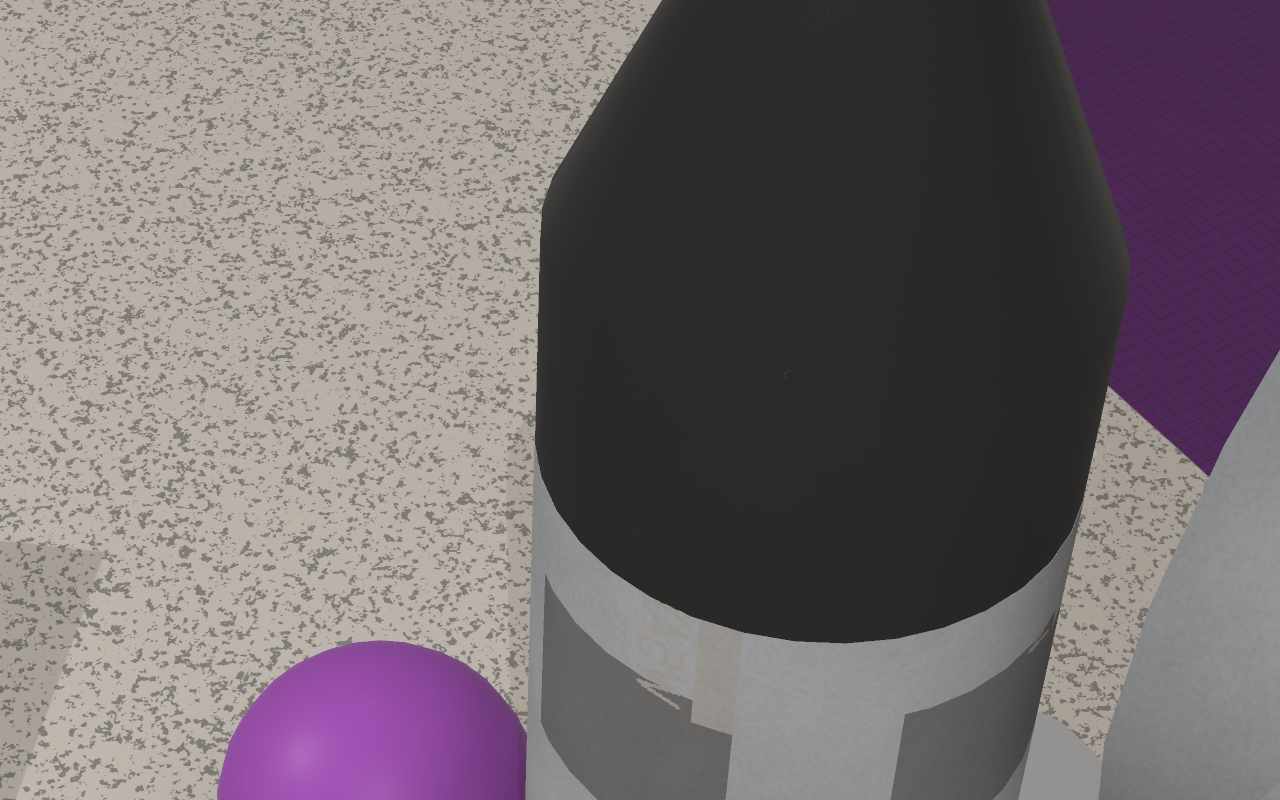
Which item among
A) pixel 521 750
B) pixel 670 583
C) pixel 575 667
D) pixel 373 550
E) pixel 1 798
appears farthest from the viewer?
pixel 373 550

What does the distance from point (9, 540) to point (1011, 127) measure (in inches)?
12.05

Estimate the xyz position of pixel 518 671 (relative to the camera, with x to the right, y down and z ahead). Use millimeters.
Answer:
(-24, 54, 541)

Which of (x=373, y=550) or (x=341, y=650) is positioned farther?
(x=373, y=550)

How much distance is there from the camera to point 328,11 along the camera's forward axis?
705 millimetres

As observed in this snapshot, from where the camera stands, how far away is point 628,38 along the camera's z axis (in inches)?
27.64

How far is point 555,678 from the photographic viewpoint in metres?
0.383

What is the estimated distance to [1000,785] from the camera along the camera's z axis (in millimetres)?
389

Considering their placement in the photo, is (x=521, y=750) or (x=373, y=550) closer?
(x=521, y=750)

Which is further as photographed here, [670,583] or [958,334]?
[670,583]

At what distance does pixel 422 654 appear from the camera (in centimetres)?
47.2

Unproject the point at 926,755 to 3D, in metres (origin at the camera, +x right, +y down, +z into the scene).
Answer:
(0.039, 0.048, 0.367)

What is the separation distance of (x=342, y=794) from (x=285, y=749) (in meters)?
0.014

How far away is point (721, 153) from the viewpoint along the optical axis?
1.037ft

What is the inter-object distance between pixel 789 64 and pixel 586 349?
0.047 meters

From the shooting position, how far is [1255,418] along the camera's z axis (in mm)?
349

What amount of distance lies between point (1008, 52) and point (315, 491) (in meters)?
0.291

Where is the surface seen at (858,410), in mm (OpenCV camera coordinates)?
(26, 1, 321)

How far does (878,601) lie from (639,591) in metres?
0.032

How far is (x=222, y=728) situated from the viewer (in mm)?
526

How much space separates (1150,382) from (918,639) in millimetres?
1578

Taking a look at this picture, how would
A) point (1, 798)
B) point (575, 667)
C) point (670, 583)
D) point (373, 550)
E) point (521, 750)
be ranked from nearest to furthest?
1. point (670, 583)
2. point (575, 667)
3. point (521, 750)
4. point (1, 798)
5. point (373, 550)

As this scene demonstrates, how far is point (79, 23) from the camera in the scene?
27.40 inches
